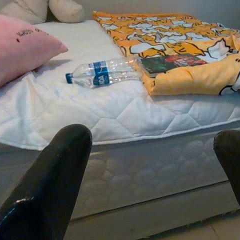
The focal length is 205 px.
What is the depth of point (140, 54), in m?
0.705
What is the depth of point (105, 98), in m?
0.486
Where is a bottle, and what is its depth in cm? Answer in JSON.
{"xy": [103, 74], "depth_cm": 53.0}
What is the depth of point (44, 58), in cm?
58.8
